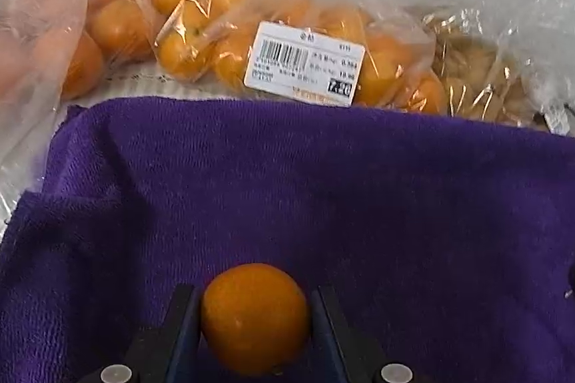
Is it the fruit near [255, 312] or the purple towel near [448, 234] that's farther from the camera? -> As for the fruit near [255, 312] and the purple towel near [448, 234], the farther away is the purple towel.
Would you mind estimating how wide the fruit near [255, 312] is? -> Width-wise, the fruit near [255, 312] comes in at 3.0 cm.
